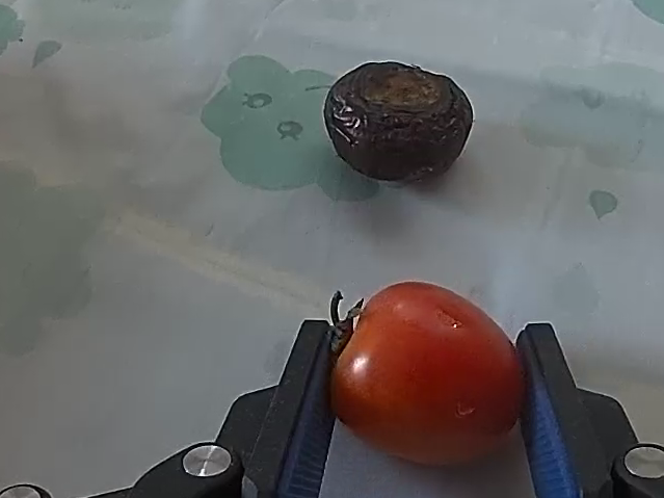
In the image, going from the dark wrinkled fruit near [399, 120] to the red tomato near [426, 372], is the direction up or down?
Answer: down
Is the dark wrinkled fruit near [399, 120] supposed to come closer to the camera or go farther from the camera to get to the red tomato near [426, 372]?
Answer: closer
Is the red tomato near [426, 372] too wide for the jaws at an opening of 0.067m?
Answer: No
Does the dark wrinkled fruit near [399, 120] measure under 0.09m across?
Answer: Yes
